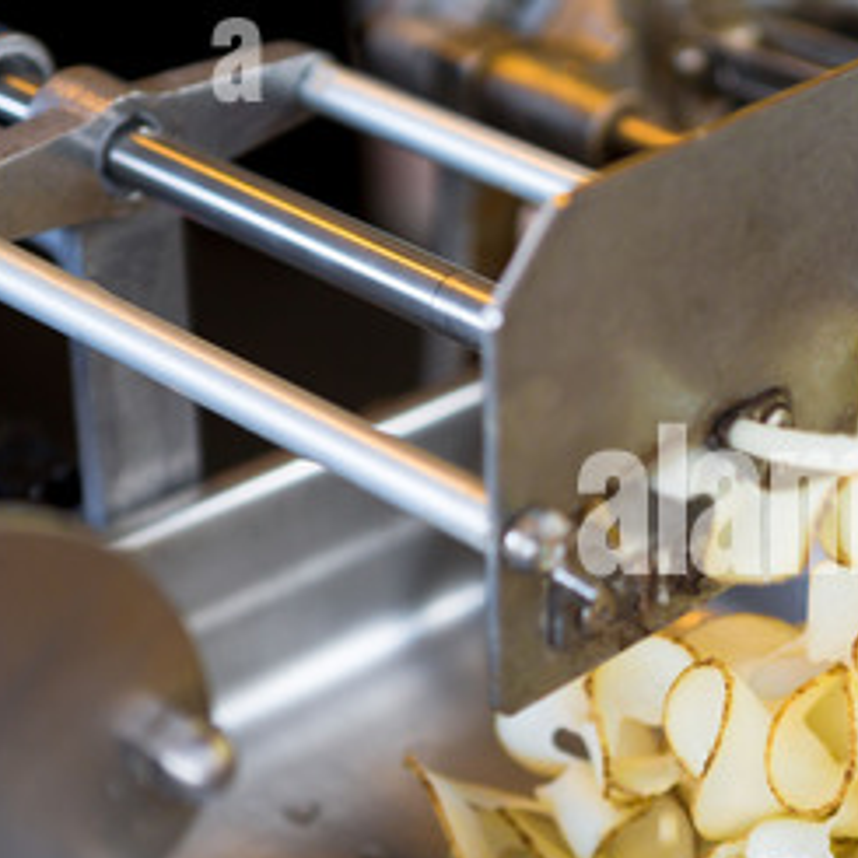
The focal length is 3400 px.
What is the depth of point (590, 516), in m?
0.696
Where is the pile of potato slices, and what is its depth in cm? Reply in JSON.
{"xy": [849, 786], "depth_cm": 81.6}
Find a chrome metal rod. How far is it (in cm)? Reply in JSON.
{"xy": [309, 236], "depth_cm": 79.4}
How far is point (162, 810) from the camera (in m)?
0.660
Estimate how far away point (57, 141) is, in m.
0.881
